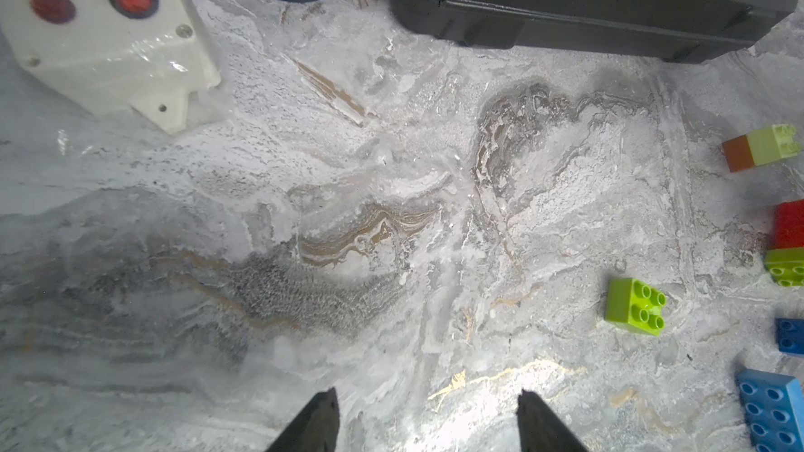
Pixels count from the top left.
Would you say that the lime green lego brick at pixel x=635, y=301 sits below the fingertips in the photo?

No

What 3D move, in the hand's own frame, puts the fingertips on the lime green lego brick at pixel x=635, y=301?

146mm to the right / 46mm down / 110mm forward

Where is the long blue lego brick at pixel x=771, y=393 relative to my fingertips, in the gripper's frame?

280mm to the right / 130mm down / 105mm forward

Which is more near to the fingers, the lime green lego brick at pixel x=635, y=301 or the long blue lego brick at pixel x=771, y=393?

The lime green lego brick

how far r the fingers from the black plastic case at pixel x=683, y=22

318mm

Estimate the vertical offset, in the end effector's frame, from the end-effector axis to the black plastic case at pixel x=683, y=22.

122mm up

